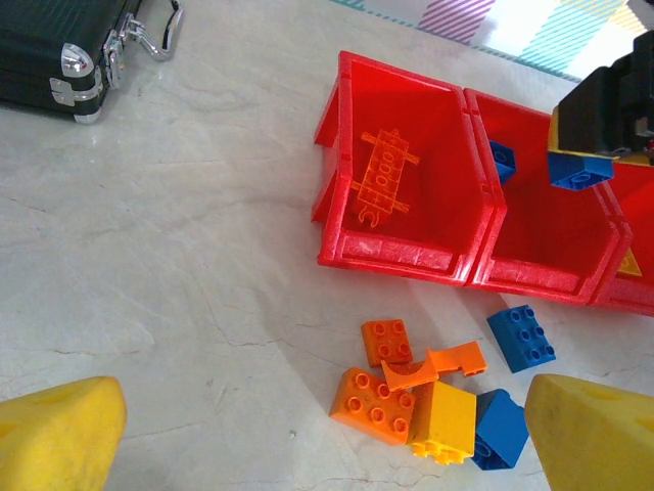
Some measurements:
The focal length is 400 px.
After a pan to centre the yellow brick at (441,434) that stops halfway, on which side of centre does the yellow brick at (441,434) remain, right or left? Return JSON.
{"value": "right"}
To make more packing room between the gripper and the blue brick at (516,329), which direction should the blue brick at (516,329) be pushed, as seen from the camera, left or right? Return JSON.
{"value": "right"}
